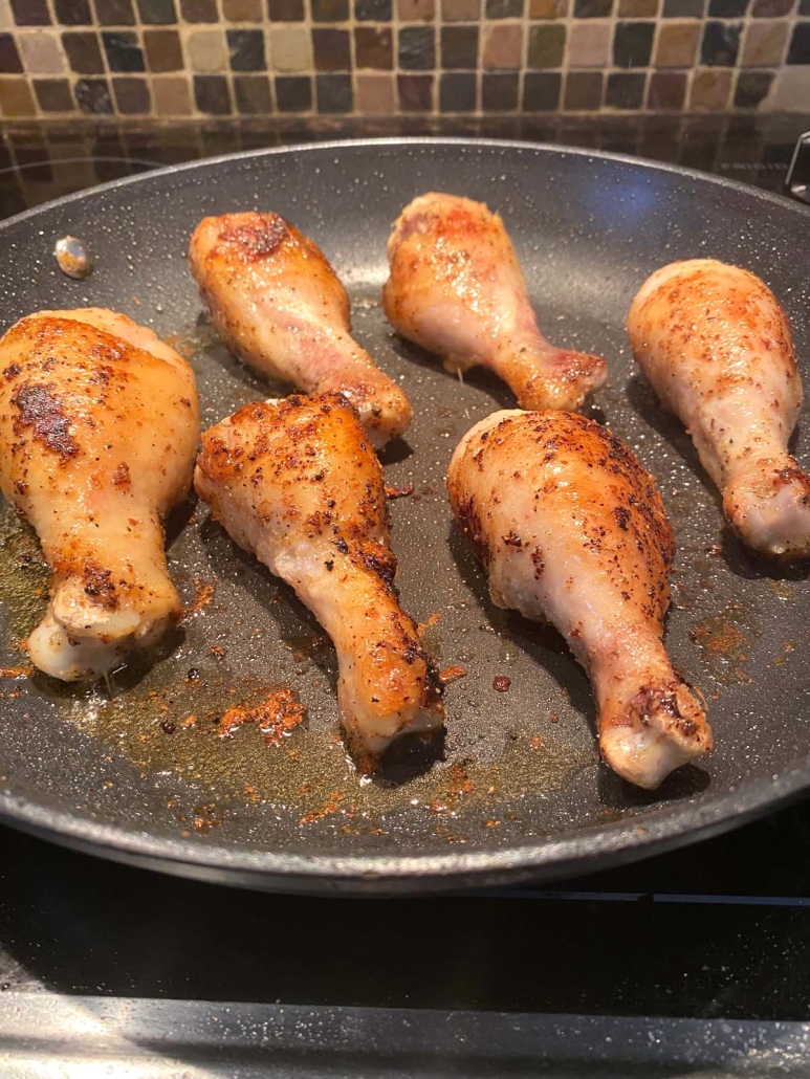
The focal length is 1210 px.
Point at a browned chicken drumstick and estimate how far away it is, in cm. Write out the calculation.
Position in the image: (584, 570)
Edge pixels: (505, 411), (680, 764)
Apparent size = √((680 - 505)² + (764 - 411)²) = 394 px
Physical size ≈ 10.8 cm
Distance from the camera = focal length × physical size / apparent size = 1210 × 10.8 / 394 = 33.2 cm
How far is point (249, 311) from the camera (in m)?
0.42
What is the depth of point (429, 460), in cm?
40.6
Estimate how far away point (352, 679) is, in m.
0.32
